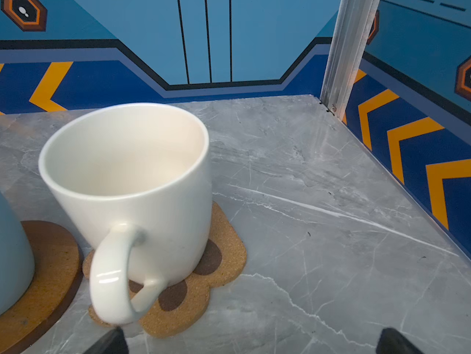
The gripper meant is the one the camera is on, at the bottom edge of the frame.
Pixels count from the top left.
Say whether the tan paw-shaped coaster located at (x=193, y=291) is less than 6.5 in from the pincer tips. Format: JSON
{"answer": true}

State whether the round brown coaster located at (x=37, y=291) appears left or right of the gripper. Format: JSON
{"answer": "left"}

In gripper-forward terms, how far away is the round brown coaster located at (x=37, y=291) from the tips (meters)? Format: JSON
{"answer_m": 0.07}

